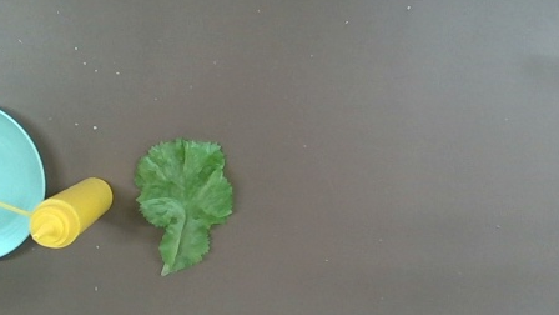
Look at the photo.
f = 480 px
If the yellow mustard bottle seen at column 64, row 215 stays put and the lettuce leaf is nudged so they touch, which way is the lettuce leaf nudged, left or right, as the camera sees it?
Answer:
left
If you average the pixel positions of the yellow mustard bottle seen at column 64, row 215 and the lettuce leaf, is the result to the right or left of the yellow mustard bottle seen at column 64, row 215?
Answer:
right
